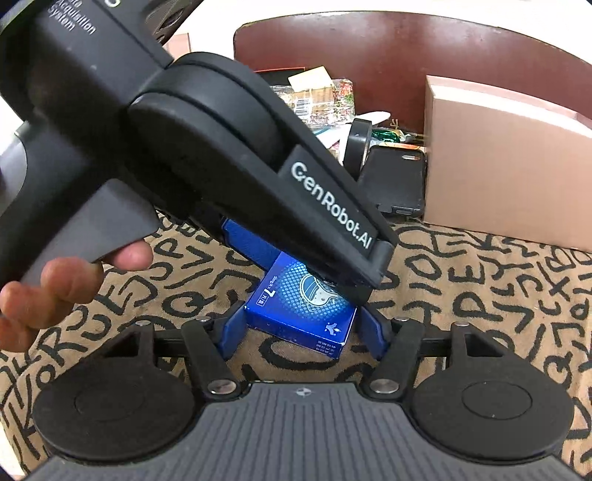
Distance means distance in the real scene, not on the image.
the spot at pixel (236, 404) ↔ the spot at pixel (329, 347) distance:
0.086 metres
the spot at pixel (457, 118) / the spot at pixel (394, 205) distance:
0.095 metres
measured depth of the spot at pixel (329, 347):
0.131 metres
camera depth of the spot at pixel (236, 404):
0.051 metres
